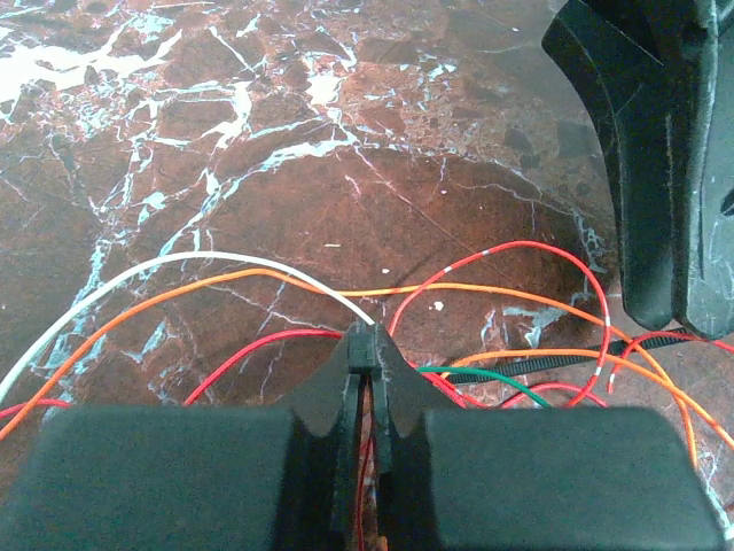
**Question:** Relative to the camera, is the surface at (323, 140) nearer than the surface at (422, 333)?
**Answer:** No

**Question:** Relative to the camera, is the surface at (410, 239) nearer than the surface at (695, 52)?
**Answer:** No

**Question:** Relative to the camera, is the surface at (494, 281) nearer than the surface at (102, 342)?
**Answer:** No

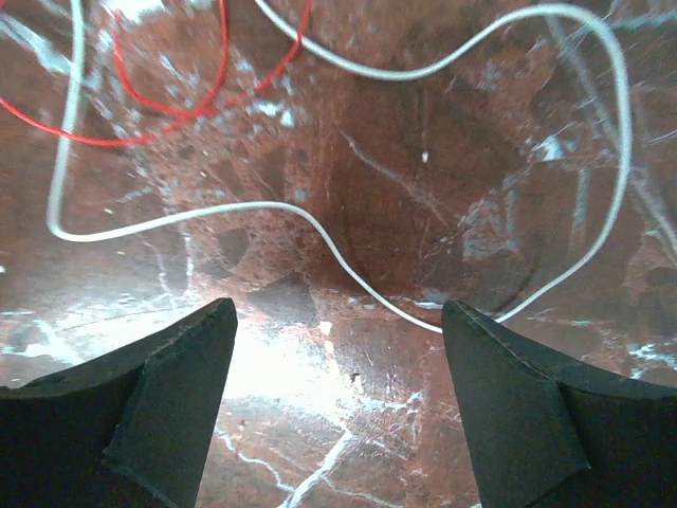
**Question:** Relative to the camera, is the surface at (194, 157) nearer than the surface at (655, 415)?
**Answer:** No

